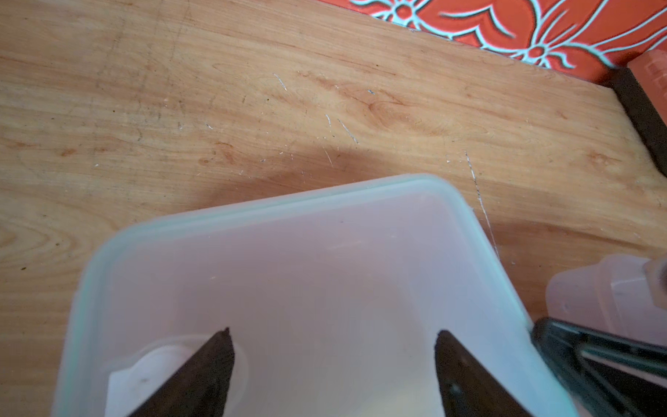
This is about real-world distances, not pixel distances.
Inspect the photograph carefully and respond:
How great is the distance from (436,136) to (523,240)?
13.3 cm

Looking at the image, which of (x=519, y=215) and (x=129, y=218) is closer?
(x=129, y=218)

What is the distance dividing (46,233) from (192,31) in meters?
0.218

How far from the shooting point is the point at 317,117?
0.826ft

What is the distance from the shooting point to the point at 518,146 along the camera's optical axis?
0.303 meters

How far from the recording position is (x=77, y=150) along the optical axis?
188 millimetres

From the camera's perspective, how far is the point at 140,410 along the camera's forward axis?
61 mm

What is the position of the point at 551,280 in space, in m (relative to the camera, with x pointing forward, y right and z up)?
(0.241, 0.209, -0.064)

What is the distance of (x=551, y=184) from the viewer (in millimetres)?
290

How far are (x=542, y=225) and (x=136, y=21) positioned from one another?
1.526ft

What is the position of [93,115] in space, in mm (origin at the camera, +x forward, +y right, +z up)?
(201, -199, 73)

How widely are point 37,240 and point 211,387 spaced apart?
0.584 feet

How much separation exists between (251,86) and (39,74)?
17.1 cm

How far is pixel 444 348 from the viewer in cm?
8.8

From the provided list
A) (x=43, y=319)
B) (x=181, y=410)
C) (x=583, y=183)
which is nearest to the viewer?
(x=181, y=410)

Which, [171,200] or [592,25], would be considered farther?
[592,25]

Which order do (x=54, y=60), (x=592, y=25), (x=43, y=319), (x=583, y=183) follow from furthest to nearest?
(x=592, y=25)
(x=583, y=183)
(x=54, y=60)
(x=43, y=319)

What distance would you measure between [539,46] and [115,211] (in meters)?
0.584

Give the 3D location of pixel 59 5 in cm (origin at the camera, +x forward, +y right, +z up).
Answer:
(23.2, -26.7, 18.4)

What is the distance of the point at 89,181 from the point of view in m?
0.181

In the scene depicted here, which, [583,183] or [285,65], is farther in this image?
[583,183]

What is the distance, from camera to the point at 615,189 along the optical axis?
1.025 ft

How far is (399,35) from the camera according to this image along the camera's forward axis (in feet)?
1.097
